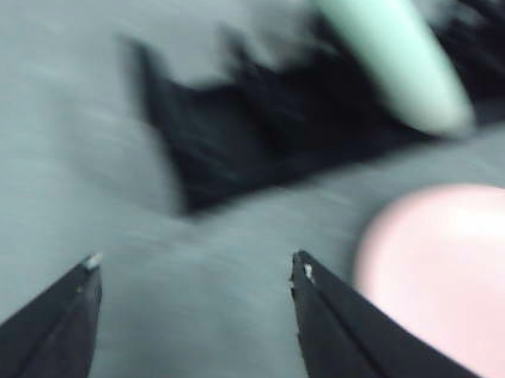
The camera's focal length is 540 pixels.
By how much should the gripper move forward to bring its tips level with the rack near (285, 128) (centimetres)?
Around 27.7 centimetres forward.
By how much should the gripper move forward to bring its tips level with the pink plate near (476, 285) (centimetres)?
Around 19.6 centimetres forward.
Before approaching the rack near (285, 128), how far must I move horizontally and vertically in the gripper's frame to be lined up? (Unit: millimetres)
Aligning the claw with the rack near (285, 128) in the tool frame takes 64 millimetres to the right and 62 millimetres down.
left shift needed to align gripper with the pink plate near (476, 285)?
no
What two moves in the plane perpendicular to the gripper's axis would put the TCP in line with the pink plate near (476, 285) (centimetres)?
Move the gripper 18.0 centimetres to the right and 14.2 centimetres down.
